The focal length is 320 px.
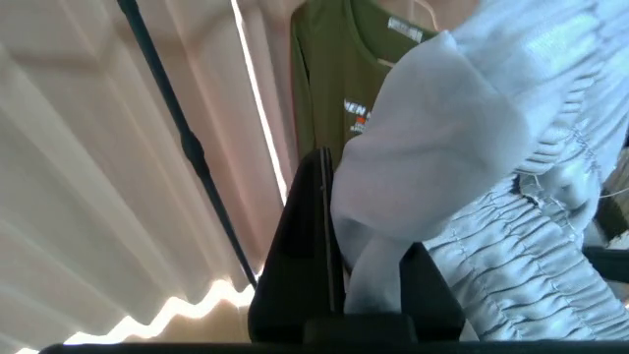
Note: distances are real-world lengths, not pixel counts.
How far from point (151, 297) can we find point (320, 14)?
99.3 cm

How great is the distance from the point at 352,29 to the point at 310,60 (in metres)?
0.109

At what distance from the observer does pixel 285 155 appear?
2.682 ft

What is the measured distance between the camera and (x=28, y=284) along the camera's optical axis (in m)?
0.823

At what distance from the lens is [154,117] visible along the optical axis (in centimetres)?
63.7

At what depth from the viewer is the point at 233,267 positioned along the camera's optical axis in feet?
3.594

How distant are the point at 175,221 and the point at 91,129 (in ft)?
1.089

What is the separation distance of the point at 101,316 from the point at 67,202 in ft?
1.701

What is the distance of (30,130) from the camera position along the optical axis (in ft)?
1.871

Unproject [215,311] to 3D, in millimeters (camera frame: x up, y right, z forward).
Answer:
(-490, -353, 1155)

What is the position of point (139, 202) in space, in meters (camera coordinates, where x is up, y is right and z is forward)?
(-0.062, -0.417, 0.764)

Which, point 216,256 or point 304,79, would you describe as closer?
point 304,79

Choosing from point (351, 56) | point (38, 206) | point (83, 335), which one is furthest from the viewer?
point (83, 335)

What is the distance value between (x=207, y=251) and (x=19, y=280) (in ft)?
1.527

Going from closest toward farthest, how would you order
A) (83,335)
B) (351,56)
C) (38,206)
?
(351,56) < (38,206) < (83,335)

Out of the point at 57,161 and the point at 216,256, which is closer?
the point at 57,161

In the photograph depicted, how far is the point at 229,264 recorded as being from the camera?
107.4 cm

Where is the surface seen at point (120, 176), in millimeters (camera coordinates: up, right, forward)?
(0, -425, 702)

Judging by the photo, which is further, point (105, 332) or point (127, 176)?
point (105, 332)

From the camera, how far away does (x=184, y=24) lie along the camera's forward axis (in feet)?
1.776

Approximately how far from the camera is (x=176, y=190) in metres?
0.779

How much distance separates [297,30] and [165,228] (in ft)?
2.049

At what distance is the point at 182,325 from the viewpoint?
3.712 ft
